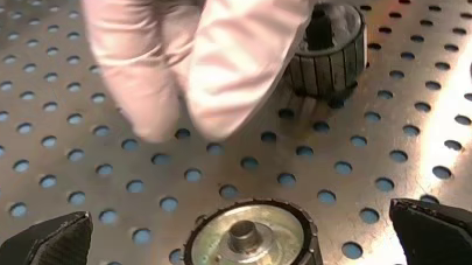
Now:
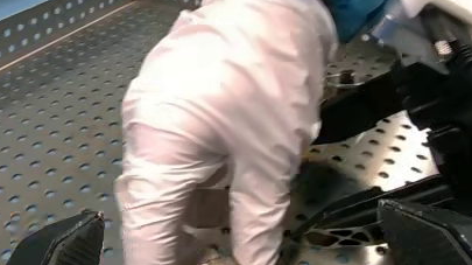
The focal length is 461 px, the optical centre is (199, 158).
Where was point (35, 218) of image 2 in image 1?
out of view
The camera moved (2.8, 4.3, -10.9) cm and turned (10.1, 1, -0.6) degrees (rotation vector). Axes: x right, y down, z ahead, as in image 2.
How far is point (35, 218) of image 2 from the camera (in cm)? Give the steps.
Same point in image 1: out of view, so can't triangulate
Depth: about 24.1 cm
